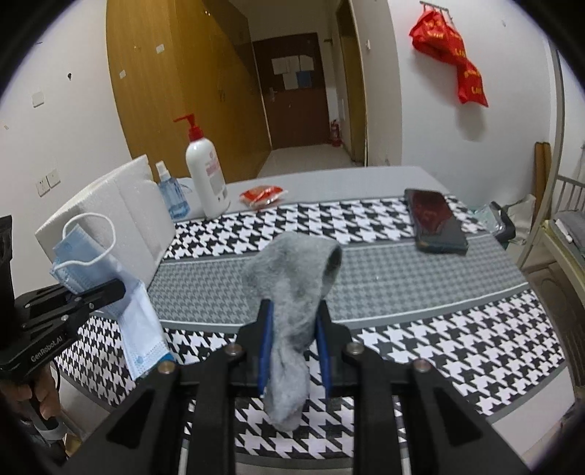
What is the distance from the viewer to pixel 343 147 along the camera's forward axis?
3216 mm

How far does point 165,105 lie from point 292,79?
2686 millimetres

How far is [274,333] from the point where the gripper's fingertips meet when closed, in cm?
2.9

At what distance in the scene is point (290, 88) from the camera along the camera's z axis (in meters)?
2.978

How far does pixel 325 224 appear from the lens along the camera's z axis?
33.1 cm

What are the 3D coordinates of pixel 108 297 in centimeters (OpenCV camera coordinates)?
(-15.5, 4.1, 13.6)

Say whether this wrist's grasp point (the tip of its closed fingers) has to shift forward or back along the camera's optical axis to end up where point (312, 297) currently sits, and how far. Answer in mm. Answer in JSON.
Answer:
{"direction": "back", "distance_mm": 29}

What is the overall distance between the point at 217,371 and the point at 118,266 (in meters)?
0.154

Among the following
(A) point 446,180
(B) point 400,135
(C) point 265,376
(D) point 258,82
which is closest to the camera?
(C) point 265,376

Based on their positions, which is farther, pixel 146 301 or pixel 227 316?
pixel 227 316

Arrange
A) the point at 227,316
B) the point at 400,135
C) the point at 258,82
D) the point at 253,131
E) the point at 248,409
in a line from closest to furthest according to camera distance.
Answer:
the point at 248,409
the point at 227,316
the point at 400,135
the point at 253,131
the point at 258,82

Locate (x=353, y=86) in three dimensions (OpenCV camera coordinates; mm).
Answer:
(703, -1883, 2036)

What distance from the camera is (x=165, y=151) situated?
1279 mm

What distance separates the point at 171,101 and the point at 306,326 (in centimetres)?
157.9

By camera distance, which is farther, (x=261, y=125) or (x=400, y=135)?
(x=261, y=125)

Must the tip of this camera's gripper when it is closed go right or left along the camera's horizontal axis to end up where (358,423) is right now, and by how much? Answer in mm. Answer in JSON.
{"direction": "right", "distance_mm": 17}

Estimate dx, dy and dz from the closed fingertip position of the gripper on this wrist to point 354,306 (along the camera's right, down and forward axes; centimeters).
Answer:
(6.0, 2.1, 8.4)

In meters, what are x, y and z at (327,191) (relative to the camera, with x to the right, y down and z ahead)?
(0.064, -0.109, 0.414)

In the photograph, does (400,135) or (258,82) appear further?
(258,82)

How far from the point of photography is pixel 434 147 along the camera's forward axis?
1.056 m

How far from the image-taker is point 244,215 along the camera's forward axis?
39.0cm

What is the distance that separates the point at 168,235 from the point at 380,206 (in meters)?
0.370

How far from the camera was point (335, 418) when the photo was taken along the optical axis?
0.432 feet

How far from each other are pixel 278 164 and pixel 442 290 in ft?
10.086

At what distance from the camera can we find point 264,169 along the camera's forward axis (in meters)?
2.903

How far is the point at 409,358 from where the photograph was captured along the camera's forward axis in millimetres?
158

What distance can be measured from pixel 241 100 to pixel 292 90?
1.327 meters
